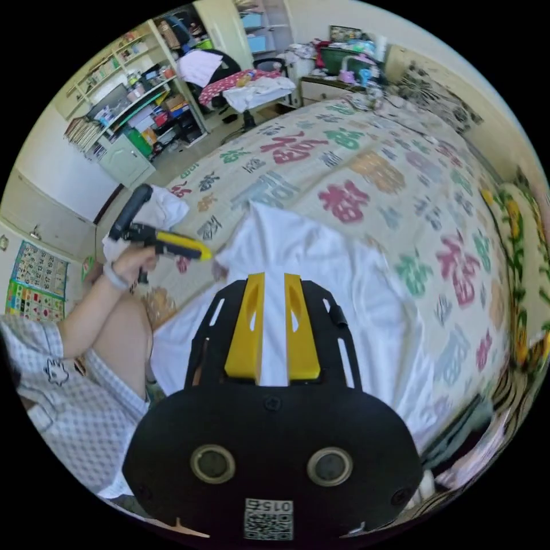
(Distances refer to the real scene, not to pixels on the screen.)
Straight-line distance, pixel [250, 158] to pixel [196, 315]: 51 cm.
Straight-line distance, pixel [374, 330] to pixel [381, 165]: 49 cm.
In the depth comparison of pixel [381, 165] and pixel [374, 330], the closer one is pixel [374, 330].
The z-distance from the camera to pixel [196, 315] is 33 cm.
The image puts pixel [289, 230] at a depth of 35 cm.
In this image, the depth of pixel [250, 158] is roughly 45 cm.
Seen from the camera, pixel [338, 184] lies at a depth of 37 cm.
